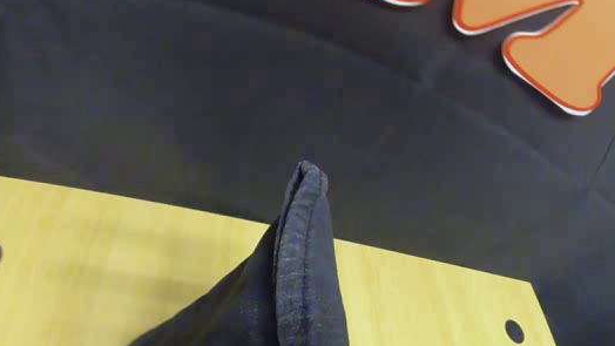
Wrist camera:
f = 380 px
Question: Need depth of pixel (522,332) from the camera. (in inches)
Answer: 24

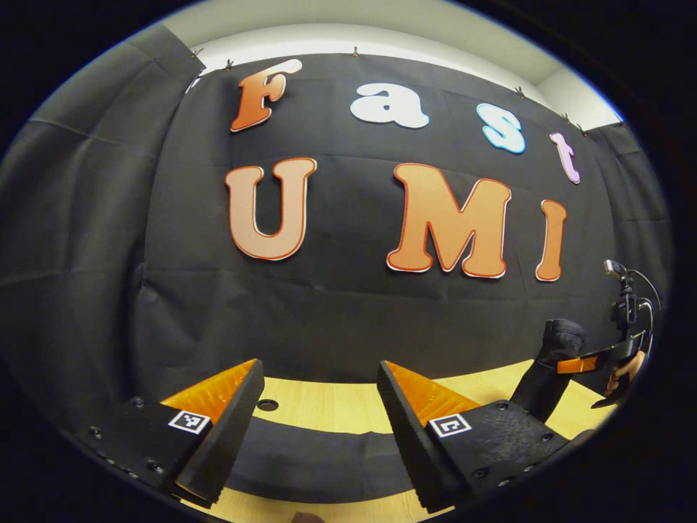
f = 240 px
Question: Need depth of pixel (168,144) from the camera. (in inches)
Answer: 19

